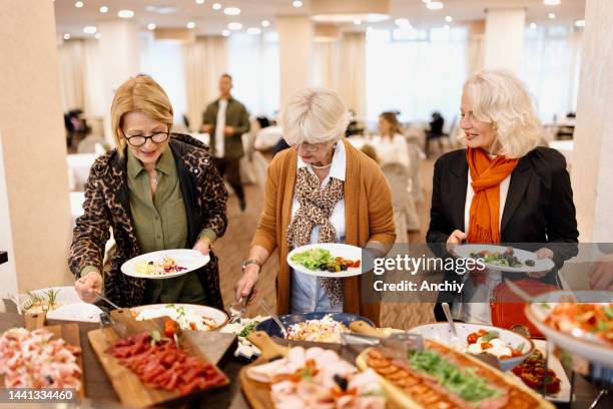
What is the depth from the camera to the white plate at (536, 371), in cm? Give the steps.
Edge pixels: (516, 365), (569, 402)
Actual size across the view ≈ 15.1 cm
Apparent size = √((569 − 516)² + (402 − 365)²) = 65 px
Focal length ≈ 600 px
Depth = focal length × actual size ÷ apparent size = 600 × 15.1 ÷ 65 = 139.4 cm
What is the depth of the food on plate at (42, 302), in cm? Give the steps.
Edge pixels: (21, 305), (59, 304)
Actual size across the view ≈ 12.9 cm
Apparent size = √((59 − 21)² + (305 − 304)²) = 38 px
Depth = focal length × actual size ÷ apparent size = 600 × 12.9 ÷ 38 = 203.7 cm
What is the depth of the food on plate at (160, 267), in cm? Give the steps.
Edge pixels: (135, 271), (186, 267)
Actual size across the view ≈ 16.2 cm
Apparent size = √((186 − 135)² + (271 − 267)²) = 51 px
Depth = focal length × actual size ÷ apparent size = 600 × 16.2 ÷ 51 = 190.6 cm
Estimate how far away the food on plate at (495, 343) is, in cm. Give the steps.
Edge pixels: (466, 339), (523, 349)
Actual size across the view ≈ 14.3 cm
Apparent size = √((523 − 466)² + (349 − 339)²) = 58 px
Depth = focal length × actual size ÷ apparent size = 600 × 14.3 ÷ 58 = 147.9 cm
